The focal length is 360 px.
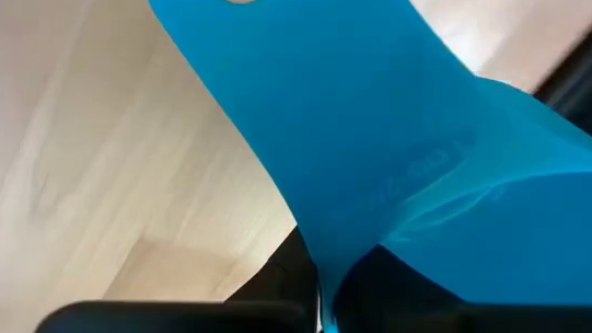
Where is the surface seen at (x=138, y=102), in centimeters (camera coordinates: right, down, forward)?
(-5.2, -2.1, 11.5)

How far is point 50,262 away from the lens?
132 mm

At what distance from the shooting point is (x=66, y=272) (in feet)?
0.449

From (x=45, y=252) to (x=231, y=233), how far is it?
0.073 m

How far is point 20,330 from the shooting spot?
142 millimetres

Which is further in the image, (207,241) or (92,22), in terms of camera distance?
(207,241)

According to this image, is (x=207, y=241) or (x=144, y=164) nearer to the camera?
(x=144, y=164)

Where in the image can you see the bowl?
[334, 267]

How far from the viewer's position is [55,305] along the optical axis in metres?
0.143

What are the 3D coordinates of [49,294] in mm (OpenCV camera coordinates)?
(-99, 51, 139)

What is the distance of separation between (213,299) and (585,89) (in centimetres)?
23.5

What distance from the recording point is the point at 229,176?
14.7cm

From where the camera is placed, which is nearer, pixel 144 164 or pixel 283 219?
pixel 144 164

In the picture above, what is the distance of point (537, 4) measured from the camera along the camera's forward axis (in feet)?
0.561

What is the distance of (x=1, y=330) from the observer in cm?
13.8

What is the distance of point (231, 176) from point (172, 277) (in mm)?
59

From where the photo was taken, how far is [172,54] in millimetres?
111

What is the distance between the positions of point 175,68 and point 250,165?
5.1 centimetres
